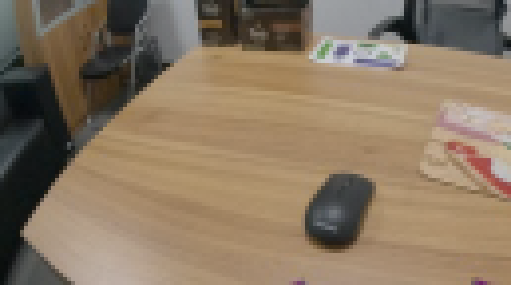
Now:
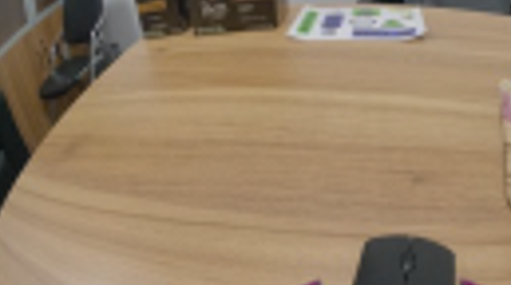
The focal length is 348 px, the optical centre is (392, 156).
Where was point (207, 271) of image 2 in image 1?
[246, 182]
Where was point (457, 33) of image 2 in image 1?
[428, 66]
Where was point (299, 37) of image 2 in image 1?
[316, 61]
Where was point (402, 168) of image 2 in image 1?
[361, 144]
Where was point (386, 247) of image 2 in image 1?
[339, 175]
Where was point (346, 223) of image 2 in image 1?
[324, 167]
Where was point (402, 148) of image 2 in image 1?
[364, 134]
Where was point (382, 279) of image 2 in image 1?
[333, 185]
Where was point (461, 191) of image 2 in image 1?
[392, 160]
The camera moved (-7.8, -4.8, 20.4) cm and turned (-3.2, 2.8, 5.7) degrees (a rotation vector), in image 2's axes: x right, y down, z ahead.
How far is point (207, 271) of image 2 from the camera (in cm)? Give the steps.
Match in image 1: (246, 182)
Lens distortion: too large to triangulate
Depth by eye ≈ 19.8 cm
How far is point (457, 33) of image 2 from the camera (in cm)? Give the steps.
Match in image 1: (428, 66)
Lens distortion: too large to triangulate
Depth by eye ≈ 49.3 cm
